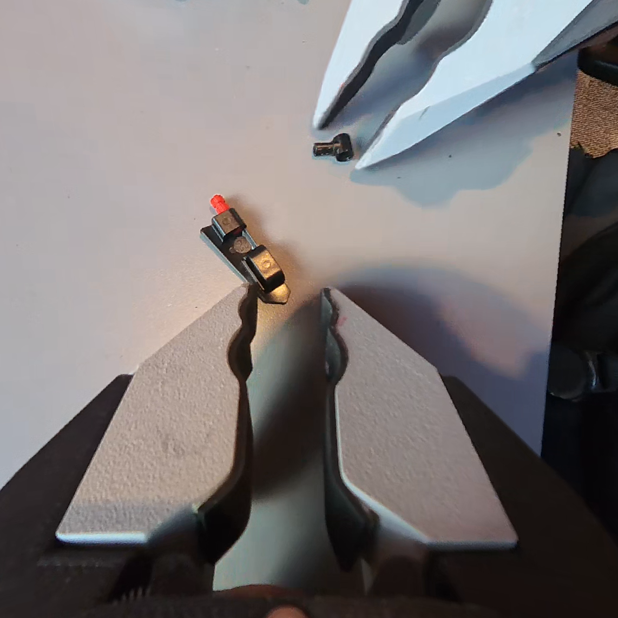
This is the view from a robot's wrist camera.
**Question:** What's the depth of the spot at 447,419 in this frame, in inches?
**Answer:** It's 3.3 in away.

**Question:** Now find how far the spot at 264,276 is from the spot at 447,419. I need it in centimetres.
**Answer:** Close to 8.6 cm.

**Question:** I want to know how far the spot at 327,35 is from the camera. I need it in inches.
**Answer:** 7.9 in or so.

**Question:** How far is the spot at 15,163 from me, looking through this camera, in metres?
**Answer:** Roughly 0.147 m.

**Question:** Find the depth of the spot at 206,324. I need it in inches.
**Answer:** It's 4.3 in away.

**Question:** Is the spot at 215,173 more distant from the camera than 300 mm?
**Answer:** no

